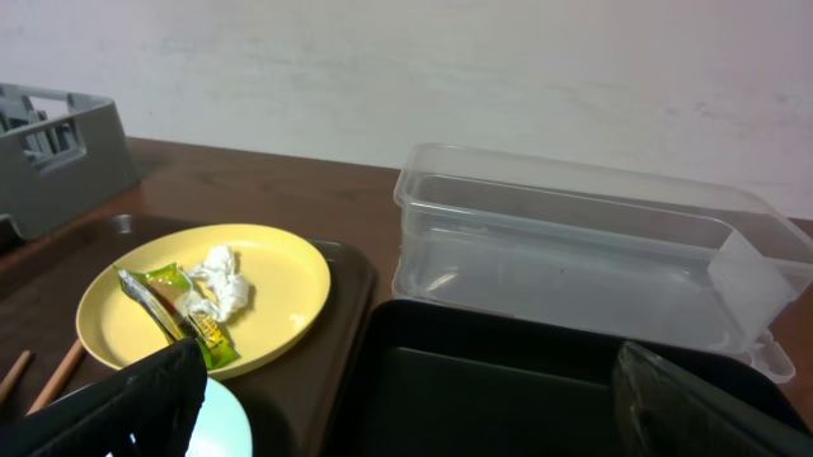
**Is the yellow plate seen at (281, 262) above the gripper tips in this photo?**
yes

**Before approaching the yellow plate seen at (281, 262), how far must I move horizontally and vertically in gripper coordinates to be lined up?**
11.5 centimetres to the left / 11.9 centimetres down

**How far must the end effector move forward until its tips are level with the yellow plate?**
26.4 centimetres

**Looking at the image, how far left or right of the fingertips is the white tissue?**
14.3 centimetres to the left

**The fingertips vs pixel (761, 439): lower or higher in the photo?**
higher

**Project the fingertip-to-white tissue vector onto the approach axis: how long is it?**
20.9 centimetres

